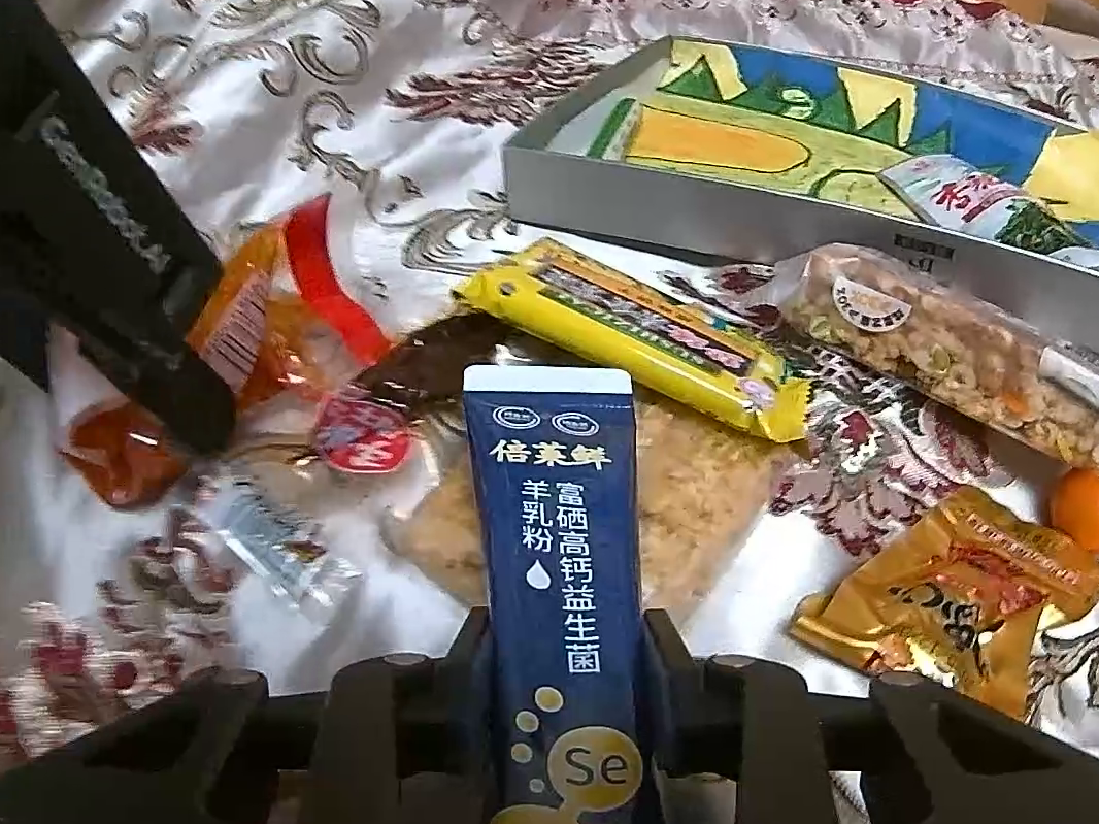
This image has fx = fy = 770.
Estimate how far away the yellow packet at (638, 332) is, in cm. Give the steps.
Real span ~ 10.6 cm
Opposite edges: (494, 264), (805, 411)
Span in the image = sqrt((805 - 494)**2 + (411 - 264)**2) = 344 px
Depth = focal length * real span / span in the image = 770 * 10.6 / 344 = 23.7 cm
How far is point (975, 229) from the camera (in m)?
0.31
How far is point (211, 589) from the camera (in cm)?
17.1
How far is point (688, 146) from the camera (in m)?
0.41
